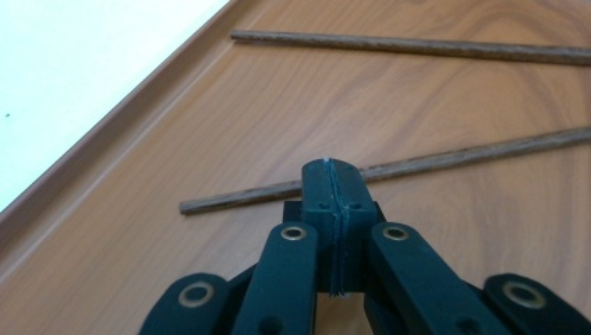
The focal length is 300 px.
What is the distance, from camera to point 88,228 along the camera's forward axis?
11.2 centimetres

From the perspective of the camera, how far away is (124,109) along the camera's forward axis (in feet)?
0.409

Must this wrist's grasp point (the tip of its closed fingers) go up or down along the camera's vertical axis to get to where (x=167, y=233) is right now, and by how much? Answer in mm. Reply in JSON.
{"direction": "down", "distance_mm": 18}

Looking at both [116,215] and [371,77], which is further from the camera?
[371,77]

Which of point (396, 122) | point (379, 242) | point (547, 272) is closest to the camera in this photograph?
point (379, 242)

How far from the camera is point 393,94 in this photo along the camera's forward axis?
13.4 cm

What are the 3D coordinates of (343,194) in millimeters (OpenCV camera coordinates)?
(13, 7, 77)

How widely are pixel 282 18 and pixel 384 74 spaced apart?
0.206 ft

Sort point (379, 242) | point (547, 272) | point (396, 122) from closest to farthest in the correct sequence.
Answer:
point (379, 242)
point (547, 272)
point (396, 122)

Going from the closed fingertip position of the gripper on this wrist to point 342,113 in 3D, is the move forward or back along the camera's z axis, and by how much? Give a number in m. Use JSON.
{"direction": "forward", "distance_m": 0.018}

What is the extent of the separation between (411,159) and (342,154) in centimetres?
2.7

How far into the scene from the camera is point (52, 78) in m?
0.150

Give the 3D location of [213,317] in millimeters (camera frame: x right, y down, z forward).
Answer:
(-13, 24, 49)

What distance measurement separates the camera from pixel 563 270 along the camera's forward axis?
100 millimetres

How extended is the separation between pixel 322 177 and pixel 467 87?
9.2cm

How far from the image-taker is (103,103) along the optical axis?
142mm

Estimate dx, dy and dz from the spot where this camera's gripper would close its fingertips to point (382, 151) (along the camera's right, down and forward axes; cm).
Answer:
(2.5, -1.3, 0.9)

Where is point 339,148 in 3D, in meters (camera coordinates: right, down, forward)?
(0.018, -0.007, 0.123)

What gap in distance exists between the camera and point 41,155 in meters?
0.130

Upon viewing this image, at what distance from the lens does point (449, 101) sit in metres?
0.131

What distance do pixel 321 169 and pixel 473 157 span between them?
2.64 inches

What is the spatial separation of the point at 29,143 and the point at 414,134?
16.8 centimetres

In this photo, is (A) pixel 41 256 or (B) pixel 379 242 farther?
(A) pixel 41 256

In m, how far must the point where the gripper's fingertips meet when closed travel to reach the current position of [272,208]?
0.021

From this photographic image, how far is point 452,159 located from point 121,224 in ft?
0.423

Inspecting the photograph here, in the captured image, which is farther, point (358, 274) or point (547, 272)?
point (547, 272)

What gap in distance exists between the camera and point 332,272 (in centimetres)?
7.2
